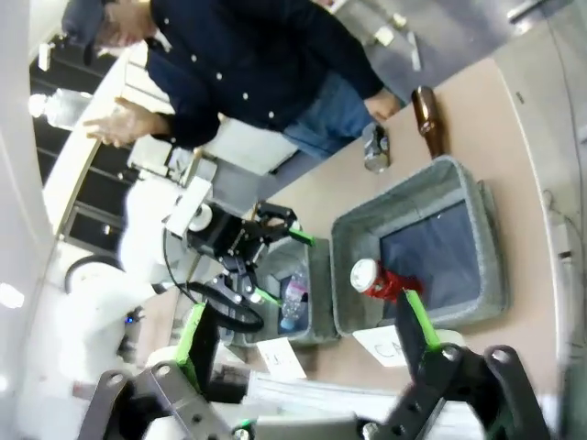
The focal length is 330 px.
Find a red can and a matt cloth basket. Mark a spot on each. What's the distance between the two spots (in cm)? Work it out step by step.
Red can: at (371, 280), depth ≈ 46.4 cm
Matt cloth basket: at (441, 187), depth ≈ 50.3 cm
Difference in the image plane ≈ 18.9 cm
Depth difference = 50.3 − 46.4 = 3.9 cm
Straight-line distance = √(difference in the image plane² + depth difference²) = √(18.9² + 3.9²) = 19.3 cm
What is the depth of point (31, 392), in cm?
371.3
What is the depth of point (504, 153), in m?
0.463
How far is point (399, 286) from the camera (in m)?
0.500
